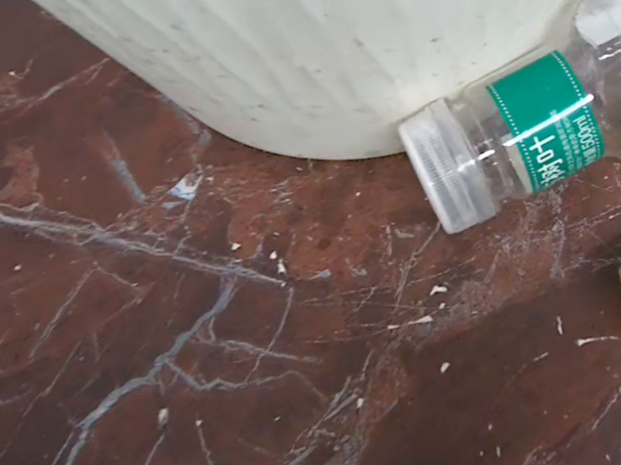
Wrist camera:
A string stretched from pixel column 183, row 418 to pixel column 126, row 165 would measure 0.098 m.
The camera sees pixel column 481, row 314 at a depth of 0.216 m.
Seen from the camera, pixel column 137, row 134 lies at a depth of 0.287 m.
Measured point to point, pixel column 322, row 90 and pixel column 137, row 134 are 0.120 m apart.
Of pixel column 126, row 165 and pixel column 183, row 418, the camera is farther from pixel column 126, row 165.
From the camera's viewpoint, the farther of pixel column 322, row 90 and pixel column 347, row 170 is pixel column 347, row 170.
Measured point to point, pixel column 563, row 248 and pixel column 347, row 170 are 0.090 m apart.
